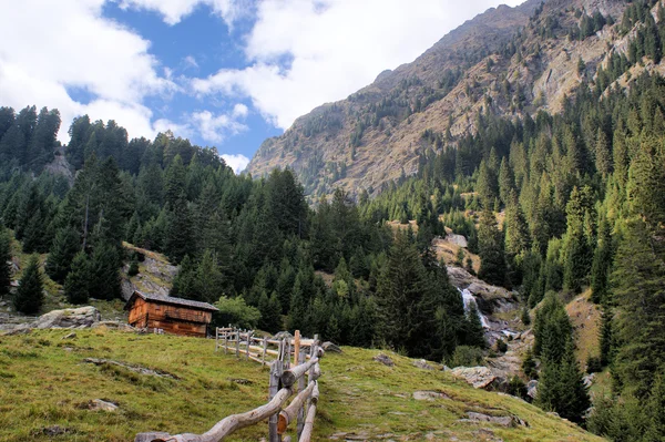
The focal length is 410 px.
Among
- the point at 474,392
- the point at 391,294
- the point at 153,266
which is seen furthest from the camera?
the point at 153,266

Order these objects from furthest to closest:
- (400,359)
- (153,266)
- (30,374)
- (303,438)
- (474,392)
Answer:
(153,266) > (400,359) > (474,392) > (30,374) > (303,438)

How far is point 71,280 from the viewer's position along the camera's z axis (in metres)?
52.5

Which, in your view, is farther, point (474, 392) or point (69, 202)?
point (69, 202)

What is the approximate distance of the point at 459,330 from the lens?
62.8 meters

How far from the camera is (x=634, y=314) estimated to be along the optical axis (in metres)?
45.3

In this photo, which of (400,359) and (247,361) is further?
(400,359)

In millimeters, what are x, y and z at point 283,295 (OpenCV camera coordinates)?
(-8104, 12201, 67688)

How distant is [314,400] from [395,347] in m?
44.4

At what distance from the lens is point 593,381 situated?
164ft

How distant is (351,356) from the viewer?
111ft

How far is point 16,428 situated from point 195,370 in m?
11.2

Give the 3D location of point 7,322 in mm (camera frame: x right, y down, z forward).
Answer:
(-32844, 10295, 41594)

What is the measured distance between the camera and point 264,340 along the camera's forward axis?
2241cm

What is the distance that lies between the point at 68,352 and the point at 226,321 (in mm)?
32542

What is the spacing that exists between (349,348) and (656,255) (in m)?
40.7

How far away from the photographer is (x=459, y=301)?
72500 millimetres

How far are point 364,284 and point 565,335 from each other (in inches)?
1396

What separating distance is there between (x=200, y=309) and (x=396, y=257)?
29.6 metres

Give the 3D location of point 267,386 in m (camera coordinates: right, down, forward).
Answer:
(-2.92, 7.43, 18.53)

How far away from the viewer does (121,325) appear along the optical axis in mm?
40188

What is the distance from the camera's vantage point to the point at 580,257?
77.5 meters

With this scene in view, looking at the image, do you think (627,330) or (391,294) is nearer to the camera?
(627,330)
